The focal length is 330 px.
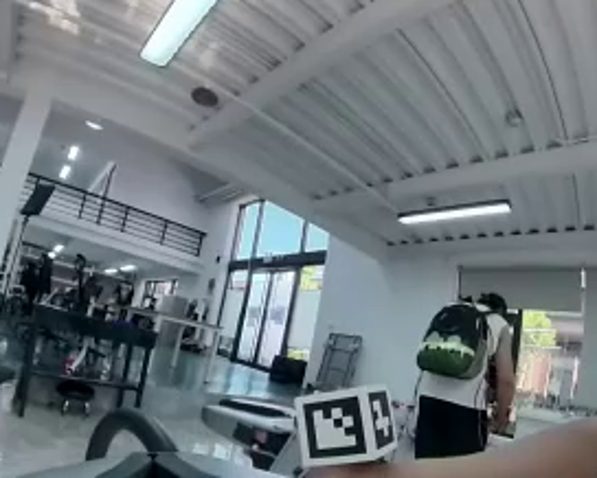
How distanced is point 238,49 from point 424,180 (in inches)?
90.72

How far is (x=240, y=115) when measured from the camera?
279.9cm

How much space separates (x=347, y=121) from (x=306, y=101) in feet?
1.415

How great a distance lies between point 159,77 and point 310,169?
1.929 metres

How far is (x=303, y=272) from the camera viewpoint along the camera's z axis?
5.409 m

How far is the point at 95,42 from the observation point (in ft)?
6.954

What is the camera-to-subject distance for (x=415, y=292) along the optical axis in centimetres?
526.8

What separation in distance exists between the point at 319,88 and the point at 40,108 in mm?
2322

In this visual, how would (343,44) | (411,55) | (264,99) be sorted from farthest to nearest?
(264,99), (411,55), (343,44)

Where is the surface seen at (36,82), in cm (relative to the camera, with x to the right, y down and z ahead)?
(-208.6, -150.8, 218.2)

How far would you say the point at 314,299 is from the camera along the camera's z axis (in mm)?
5306

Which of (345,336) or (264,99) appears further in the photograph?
(345,336)

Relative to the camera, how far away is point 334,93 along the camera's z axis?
2.745 meters

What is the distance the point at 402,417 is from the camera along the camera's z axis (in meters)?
4.584

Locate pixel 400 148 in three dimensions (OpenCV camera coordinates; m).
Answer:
(0.979, -0.849, 3.360)

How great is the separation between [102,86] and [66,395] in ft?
9.259

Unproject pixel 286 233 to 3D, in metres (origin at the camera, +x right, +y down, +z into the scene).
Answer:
(-0.182, -0.087, 5.401)

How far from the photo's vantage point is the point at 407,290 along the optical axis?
17.460 feet

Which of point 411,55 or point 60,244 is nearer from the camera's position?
point 411,55

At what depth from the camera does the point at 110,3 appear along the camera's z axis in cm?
181.4

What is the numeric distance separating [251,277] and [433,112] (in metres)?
3.453

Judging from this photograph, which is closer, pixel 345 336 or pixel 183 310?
pixel 183 310

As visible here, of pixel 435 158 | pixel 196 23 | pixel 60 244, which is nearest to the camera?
pixel 196 23
